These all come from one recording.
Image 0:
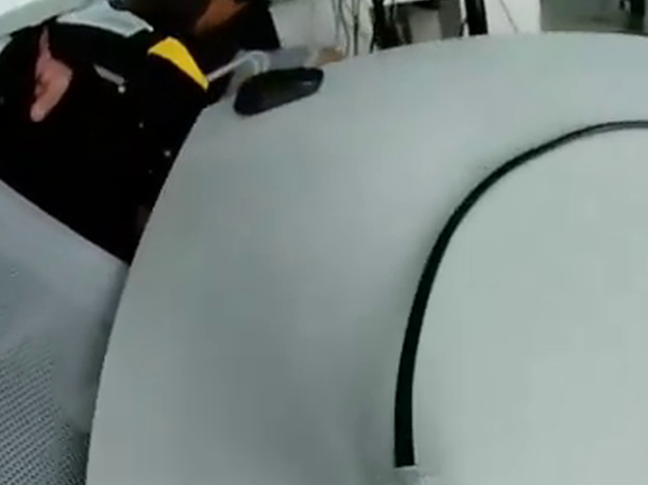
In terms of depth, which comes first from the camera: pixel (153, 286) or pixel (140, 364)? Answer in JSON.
{"result": "pixel (140, 364)"}
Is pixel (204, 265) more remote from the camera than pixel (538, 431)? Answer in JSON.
{"result": true}
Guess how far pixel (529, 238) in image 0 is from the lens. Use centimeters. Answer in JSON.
{"result_cm": 18.9}
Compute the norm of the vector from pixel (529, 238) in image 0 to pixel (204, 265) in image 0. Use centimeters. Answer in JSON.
{"result_cm": 18.9}
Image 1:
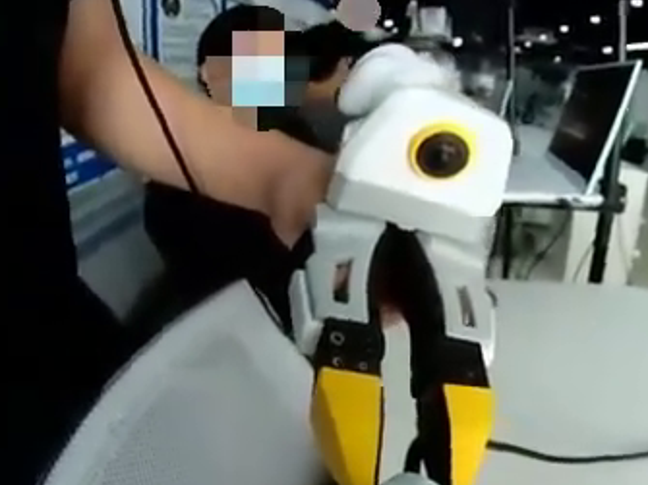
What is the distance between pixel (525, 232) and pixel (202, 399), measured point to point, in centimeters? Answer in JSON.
{"result_cm": 271.7}
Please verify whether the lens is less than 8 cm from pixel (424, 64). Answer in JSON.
{"result": false}
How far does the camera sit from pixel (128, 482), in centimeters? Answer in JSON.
{"result_cm": 21.6}
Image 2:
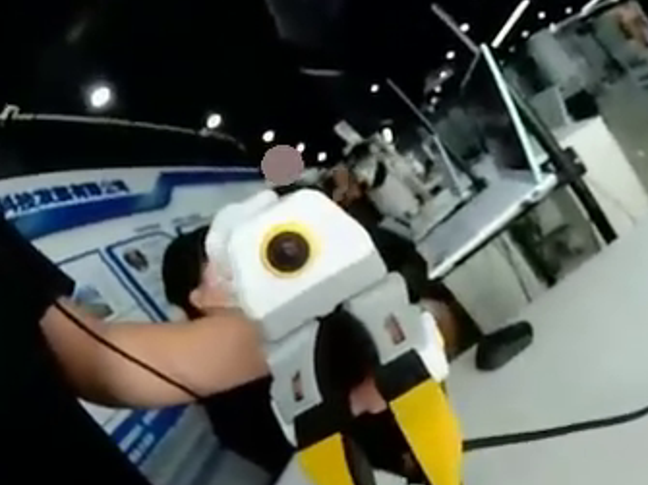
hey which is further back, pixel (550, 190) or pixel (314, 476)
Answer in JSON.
{"result": "pixel (550, 190)"}
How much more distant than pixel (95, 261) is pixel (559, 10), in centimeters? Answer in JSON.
{"result_cm": 246.7}
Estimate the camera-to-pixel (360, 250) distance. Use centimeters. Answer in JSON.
{"result_cm": 20.8}
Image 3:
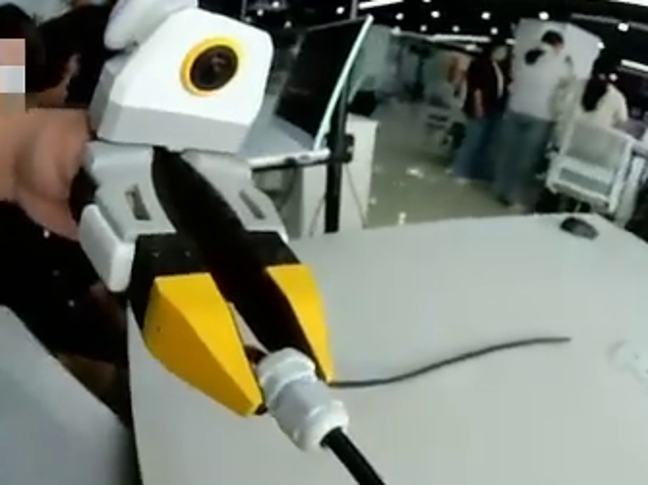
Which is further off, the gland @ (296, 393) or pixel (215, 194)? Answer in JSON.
{"result": "pixel (215, 194)"}
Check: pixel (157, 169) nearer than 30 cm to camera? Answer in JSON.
{"result": true}
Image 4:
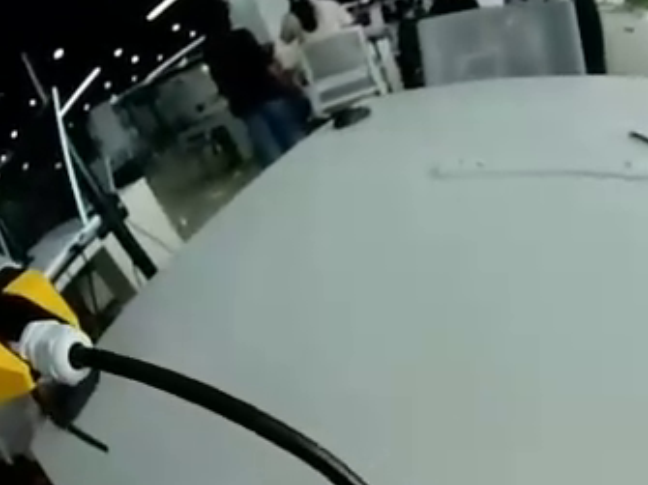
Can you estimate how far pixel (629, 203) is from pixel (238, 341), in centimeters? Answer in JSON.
{"result_cm": 44.5}
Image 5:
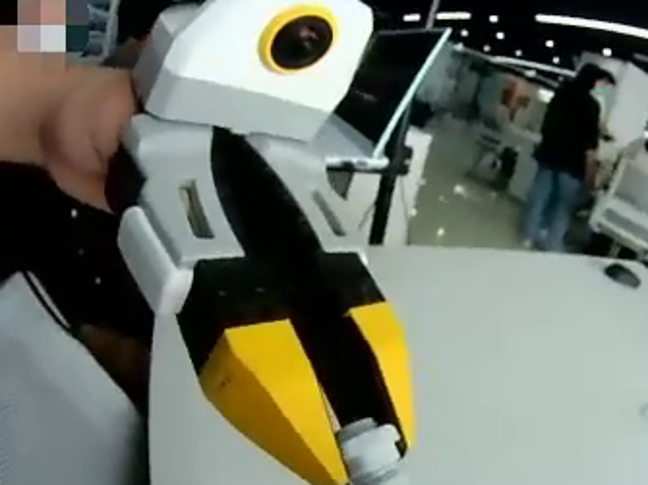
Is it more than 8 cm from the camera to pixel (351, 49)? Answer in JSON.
{"result": true}
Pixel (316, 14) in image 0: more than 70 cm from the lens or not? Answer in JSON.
{"result": true}
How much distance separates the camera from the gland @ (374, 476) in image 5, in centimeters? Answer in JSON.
{"result_cm": 9.6}
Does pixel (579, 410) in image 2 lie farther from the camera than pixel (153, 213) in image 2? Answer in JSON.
{"result": false}
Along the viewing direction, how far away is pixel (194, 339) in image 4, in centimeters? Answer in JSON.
{"result_cm": 46.1}
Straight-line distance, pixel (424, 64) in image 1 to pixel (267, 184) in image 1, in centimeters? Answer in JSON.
{"result_cm": 13.4}
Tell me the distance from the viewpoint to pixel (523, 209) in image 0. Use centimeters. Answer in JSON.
{"result_cm": 20.7}
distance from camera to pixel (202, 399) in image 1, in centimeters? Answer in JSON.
{"result_cm": 30.1}
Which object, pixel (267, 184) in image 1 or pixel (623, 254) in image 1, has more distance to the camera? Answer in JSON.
{"result": "pixel (623, 254) in image 1"}
